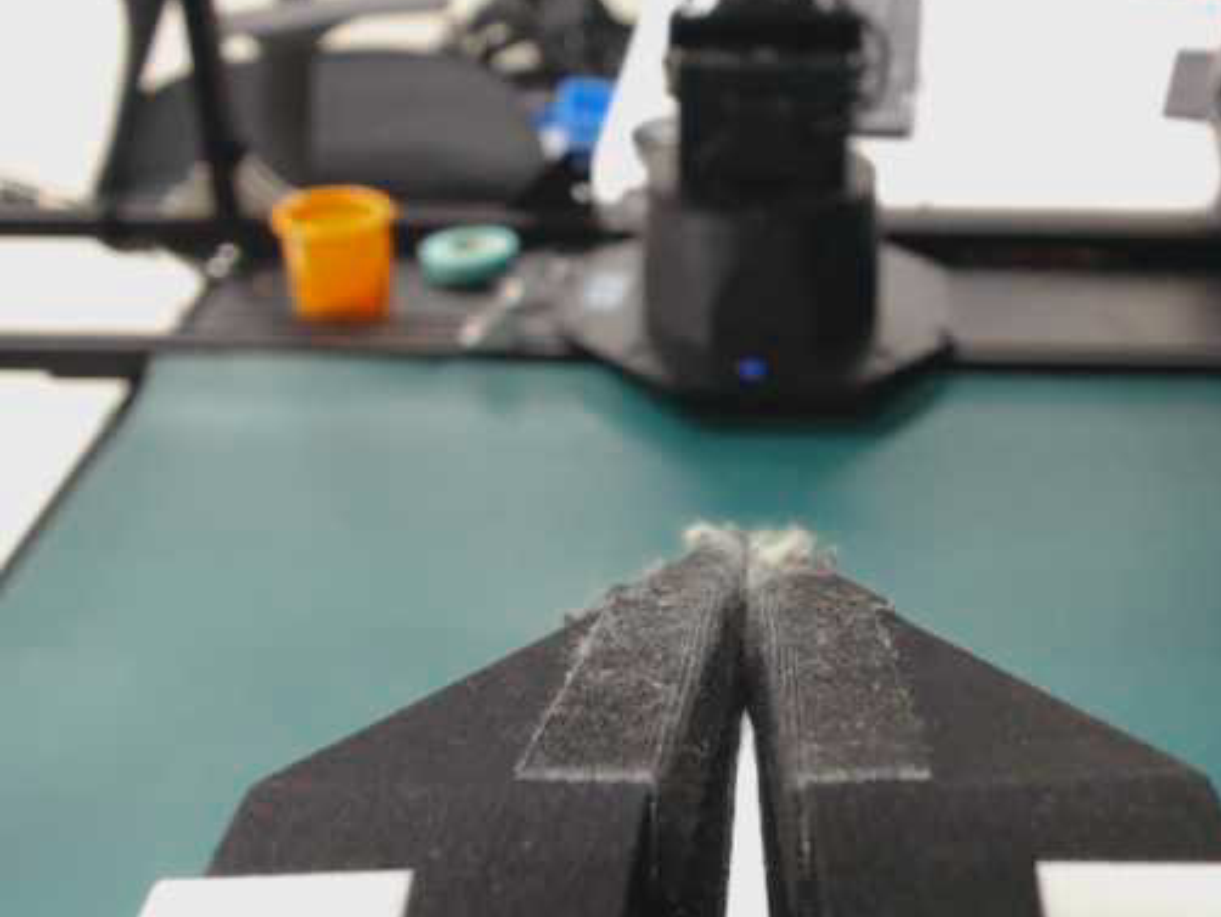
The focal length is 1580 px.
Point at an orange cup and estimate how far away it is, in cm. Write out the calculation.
Position in the image: (332, 249)
Opposite edges: (281, 251), (396, 256)
Size in the image = √((396 - 281)² + (256 - 251)²) = 115 px
Actual size ≈ 6.1 cm
Depth = focal length × actual size / size in the image = 1580 × 6.1 / 115 = 83.8 cm
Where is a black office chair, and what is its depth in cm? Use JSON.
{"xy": [368, 105], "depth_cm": 193.2}
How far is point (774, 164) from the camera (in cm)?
76.8
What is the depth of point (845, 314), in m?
0.803
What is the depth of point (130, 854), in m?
0.524
